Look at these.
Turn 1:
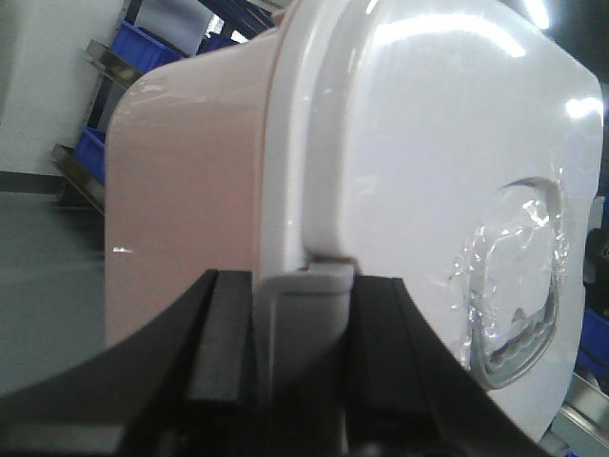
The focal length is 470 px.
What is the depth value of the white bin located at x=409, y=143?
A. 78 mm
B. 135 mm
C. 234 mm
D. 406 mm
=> B
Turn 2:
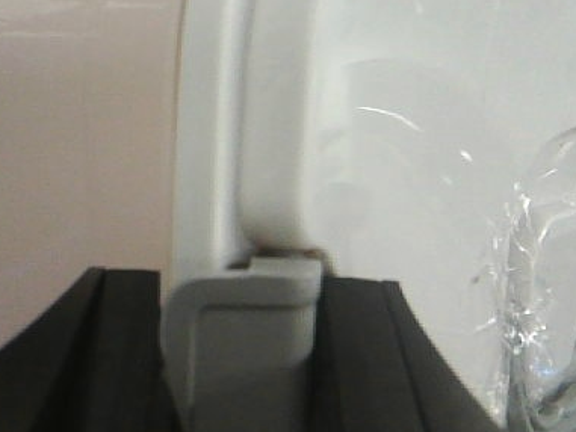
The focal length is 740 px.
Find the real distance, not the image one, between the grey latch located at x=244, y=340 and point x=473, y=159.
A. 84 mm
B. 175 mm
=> A
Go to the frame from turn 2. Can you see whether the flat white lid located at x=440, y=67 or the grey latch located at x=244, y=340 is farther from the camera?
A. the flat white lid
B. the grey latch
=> A
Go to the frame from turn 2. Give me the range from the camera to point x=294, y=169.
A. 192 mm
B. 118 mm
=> B
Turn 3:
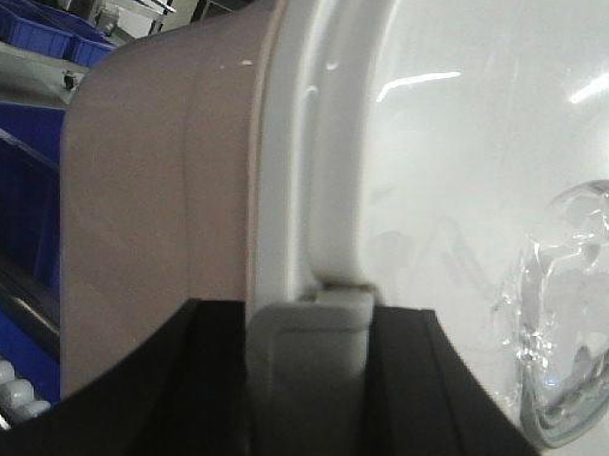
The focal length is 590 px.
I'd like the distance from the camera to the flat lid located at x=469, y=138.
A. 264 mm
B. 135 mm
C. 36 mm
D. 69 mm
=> B
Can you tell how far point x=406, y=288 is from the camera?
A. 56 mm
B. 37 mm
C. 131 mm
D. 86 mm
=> C
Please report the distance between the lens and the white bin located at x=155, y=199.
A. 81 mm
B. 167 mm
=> B
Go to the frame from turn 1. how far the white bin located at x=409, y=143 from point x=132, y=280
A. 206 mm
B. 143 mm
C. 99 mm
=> B
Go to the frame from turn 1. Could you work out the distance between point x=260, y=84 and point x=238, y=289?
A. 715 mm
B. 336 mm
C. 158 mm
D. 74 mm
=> D
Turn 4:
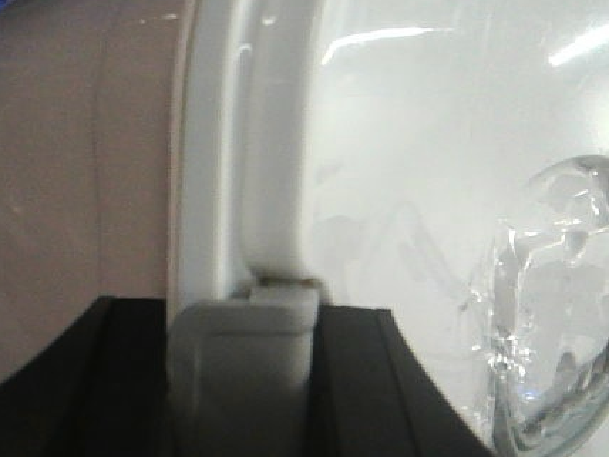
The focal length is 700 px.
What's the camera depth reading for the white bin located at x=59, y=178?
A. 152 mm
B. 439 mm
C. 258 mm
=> A
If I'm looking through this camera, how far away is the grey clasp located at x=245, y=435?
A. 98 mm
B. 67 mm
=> A
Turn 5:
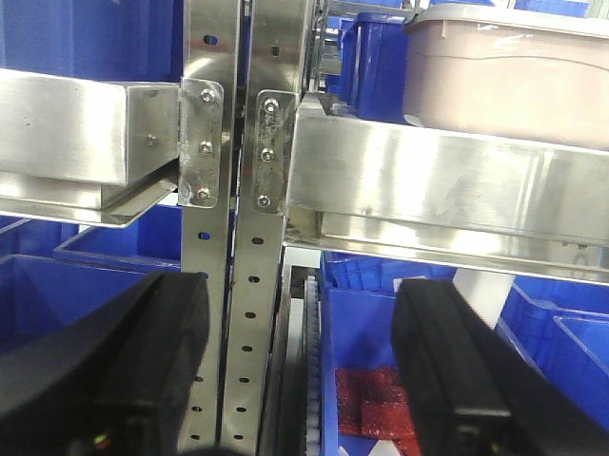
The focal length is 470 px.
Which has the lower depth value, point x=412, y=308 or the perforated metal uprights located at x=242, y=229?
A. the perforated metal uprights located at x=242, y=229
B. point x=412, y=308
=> B
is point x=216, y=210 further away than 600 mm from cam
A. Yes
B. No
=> B
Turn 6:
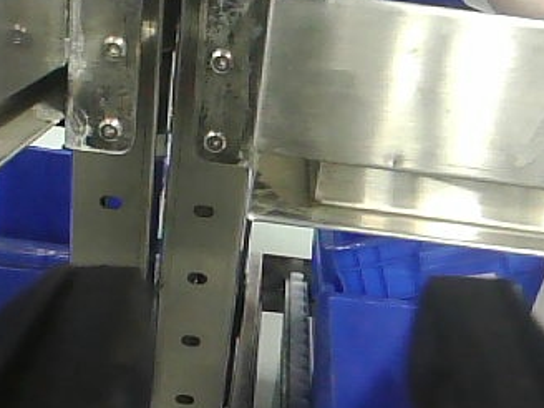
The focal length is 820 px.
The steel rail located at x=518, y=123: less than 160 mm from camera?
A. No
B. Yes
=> A
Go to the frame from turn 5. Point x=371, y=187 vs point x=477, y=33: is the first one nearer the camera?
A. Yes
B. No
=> A
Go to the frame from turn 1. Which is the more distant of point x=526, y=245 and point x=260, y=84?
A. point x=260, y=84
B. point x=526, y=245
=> B
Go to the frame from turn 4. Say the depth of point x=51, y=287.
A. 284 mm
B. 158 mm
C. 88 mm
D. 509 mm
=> B
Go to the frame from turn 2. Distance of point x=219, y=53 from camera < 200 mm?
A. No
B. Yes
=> B
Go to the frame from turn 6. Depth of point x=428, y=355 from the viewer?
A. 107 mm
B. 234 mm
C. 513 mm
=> A
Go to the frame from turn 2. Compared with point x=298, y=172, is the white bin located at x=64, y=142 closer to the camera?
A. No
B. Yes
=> A
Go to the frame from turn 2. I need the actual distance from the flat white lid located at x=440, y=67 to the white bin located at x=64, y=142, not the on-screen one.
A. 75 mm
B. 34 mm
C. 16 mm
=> A
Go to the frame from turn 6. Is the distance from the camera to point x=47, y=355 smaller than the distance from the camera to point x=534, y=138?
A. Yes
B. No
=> A
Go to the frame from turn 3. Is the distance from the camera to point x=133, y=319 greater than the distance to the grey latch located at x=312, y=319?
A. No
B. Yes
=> B
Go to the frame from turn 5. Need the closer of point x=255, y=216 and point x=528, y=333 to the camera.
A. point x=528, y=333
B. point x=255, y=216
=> B
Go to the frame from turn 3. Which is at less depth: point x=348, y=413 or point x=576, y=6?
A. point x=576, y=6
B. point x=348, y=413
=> B
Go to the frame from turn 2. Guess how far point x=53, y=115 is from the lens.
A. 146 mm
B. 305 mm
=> A
